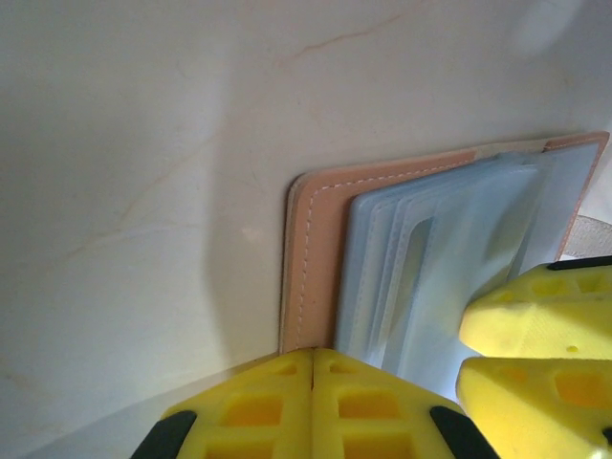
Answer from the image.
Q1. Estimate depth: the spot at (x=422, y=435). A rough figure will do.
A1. 6 cm

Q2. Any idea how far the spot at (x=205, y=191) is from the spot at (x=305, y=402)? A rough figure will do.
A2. 4 cm

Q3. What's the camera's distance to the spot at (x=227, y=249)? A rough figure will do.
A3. 7 cm

